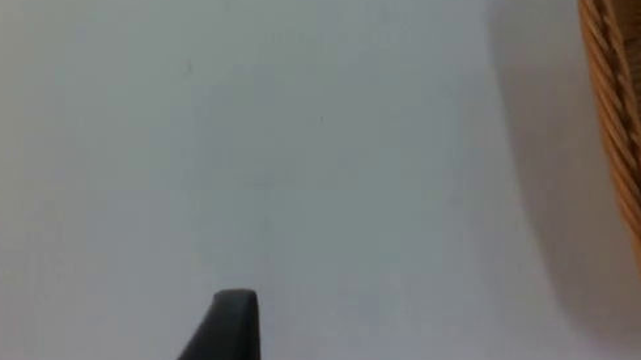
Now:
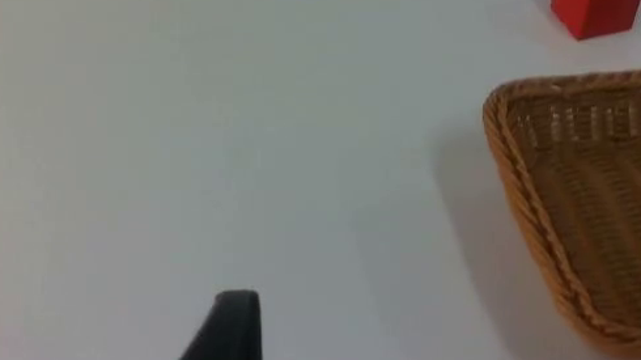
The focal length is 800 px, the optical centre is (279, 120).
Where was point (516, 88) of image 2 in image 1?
out of view
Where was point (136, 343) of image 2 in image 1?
[91, 265]
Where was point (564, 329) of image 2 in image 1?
[633, 277]
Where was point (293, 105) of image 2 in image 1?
out of view
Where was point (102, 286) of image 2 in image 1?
[46, 180]
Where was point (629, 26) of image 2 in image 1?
out of view
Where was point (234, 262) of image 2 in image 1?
[219, 156]
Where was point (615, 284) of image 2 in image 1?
out of view
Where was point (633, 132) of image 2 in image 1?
out of view
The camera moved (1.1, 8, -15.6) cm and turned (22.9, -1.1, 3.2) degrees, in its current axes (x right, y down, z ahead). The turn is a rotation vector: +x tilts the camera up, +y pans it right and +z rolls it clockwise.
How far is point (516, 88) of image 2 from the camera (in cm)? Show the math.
Match in image 1: out of view, so can't triangulate
Estimated depth ≈ 51.9 cm
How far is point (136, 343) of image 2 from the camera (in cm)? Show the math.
Match in image 1: (91, 265)
Lens distortion: small
Corrected for the turn = (91, 265) rotated by (-22.9, 1.1, -3.2) degrees = (95, 654)
Shift in y = 654 - 343 = 311 px
Pixels from centre = 654 - 120 = 534 px
Depth = (focal length · move down - pixels from centre · move ahead) / shift = (800 · 8 - 534 · (-15.6)) / 311 = (6400 - (-8330.4)) / 311 = 14730.4 / 311 = 47.4 cm
